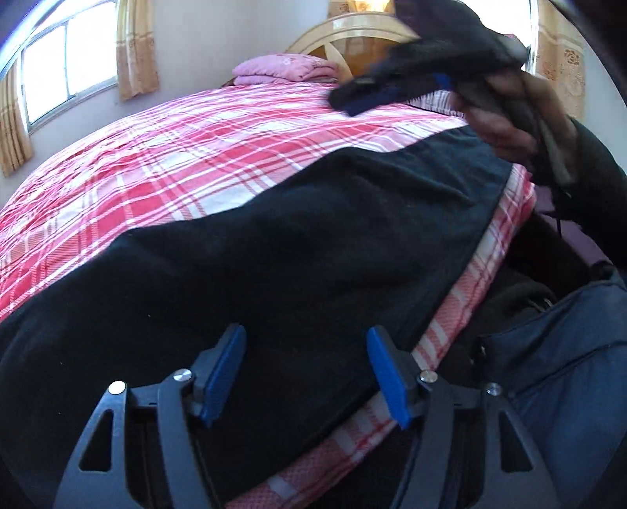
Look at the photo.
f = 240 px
### how far between the surface at (161, 267) and the surface at (277, 304)
Report lengths in centimeters.
~6.8cm

### Which is closer to where the photo was taken from, the surface at (149, 326) or the surface at (190, 159)?
the surface at (149, 326)

### What is the direct line distance between the surface at (226, 289) and the surface at (173, 296), in centimeters?
~2.9cm

### Find the distance between the surface at (226, 289) and the camera. Report lengths in centimeters.
~12.2cm

### How far into the scene is the surface at (173, 296), counting from the camera, in centimeters?
~11.1cm

### Give the depth of the surface at (277, 304) relative to the camera. Report lengths in centimeters.
~12.4cm

